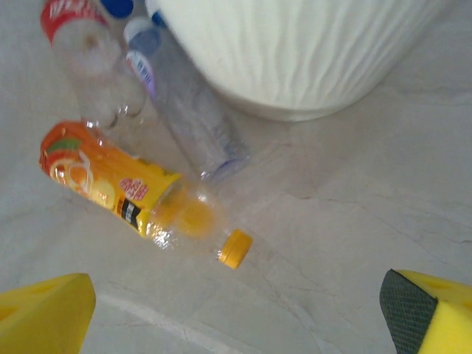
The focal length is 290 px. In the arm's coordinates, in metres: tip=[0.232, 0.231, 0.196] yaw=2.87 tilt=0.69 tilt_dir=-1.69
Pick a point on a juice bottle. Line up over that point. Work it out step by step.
Juice bottle: pixel (110, 181)
Spot straight below the gripper: (260, 259)
Error right in the image ~ -0.120 m
Error up in the image ~ 0.065 m
Image right, in the arm's axes = (cos(yaw), sin(yaw)) = (cos(2.87), sin(2.87)) = (-0.963, 0.268)
Image up, in the arm's axes = (-sin(yaw), cos(yaw)) = (-0.268, -0.963)
Move = error right * image right + error up * image up = -0.120 * (-0.963, 0.268) + 0.065 * (-0.268, -0.963) = (0.098, -0.095) m
Target = tip + move = (0.232, 0.231) + (0.098, -0.095) = (0.330, 0.136) m
Length of the move = sqrt(0.098**2 + (-0.095)**2) = 0.136 m
Lined up to begin with (within 0.02 m)? 0.136 >= 0.02, so no
